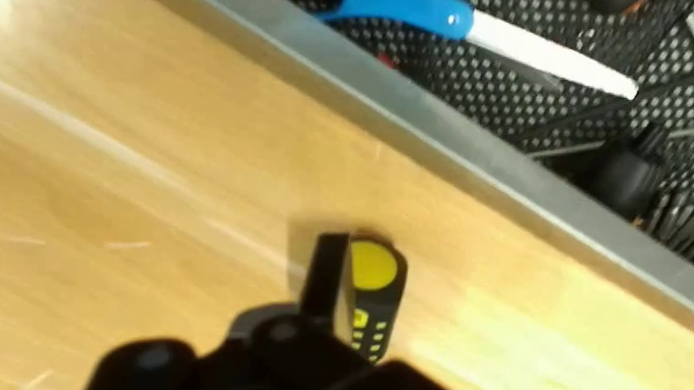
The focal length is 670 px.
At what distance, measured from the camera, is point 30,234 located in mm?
276

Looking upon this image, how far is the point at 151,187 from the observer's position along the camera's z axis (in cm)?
25.2

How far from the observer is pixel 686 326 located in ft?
0.75

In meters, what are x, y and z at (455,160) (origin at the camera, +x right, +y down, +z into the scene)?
(0.040, -0.012, 0.242)

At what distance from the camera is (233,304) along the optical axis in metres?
0.27

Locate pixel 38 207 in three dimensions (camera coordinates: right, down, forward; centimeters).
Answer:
(-11.4, 0.5, 26.9)

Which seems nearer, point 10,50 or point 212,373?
point 212,373

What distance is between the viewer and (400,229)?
0.774ft

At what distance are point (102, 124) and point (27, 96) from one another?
1.03 inches

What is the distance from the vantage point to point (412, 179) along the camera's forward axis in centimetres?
22.6

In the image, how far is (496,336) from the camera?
0.25 meters

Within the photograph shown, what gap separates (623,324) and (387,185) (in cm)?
10.1

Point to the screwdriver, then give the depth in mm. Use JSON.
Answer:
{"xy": [381, 299], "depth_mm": 230}

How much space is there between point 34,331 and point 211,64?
15.4 cm

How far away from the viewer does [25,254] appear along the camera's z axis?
28.2cm

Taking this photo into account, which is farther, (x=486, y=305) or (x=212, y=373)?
(x=486, y=305)

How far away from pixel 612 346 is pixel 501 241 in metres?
0.06
